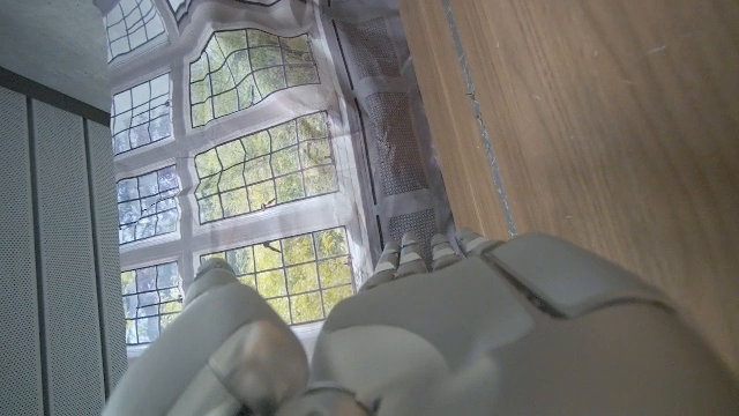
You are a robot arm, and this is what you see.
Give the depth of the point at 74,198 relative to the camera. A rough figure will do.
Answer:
120 cm
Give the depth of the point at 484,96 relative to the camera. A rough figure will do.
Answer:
27 cm
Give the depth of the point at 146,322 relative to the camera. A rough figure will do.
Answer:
61 cm
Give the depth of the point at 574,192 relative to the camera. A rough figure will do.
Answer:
17 cm
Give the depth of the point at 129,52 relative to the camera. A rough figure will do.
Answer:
72 cm
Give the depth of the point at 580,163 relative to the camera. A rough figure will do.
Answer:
16 cm
